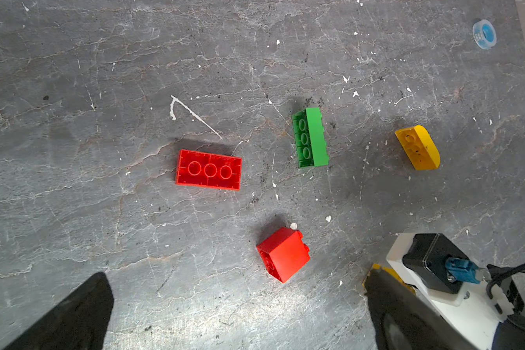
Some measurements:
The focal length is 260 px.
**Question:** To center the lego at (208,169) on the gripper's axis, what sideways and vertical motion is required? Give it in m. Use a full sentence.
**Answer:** Aligning the claw with the lego at (208,169) in the gripper's own frame takes 0.032 meters to the left and 0.057 meters down.

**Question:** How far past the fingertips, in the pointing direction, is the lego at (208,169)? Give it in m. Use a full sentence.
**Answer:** The fingertips would draw level with the lego at (208,169) after a forward move of 0.164 meters.

